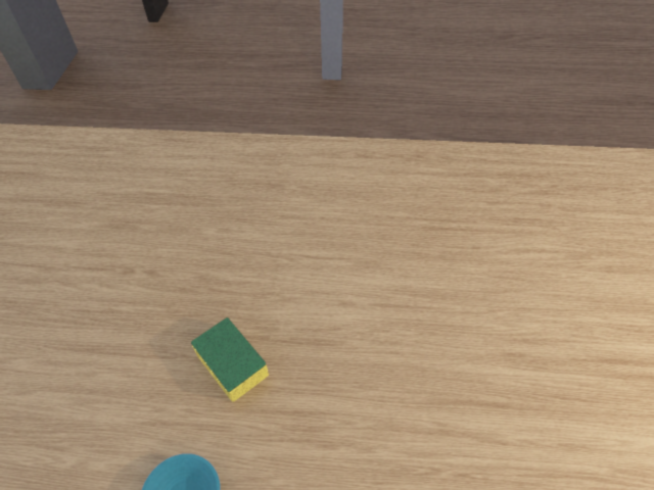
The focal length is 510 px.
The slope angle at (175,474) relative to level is 49 deg.
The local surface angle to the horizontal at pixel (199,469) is 50 deg.
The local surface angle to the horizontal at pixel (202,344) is 0 deg.
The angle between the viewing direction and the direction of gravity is 38 deg.
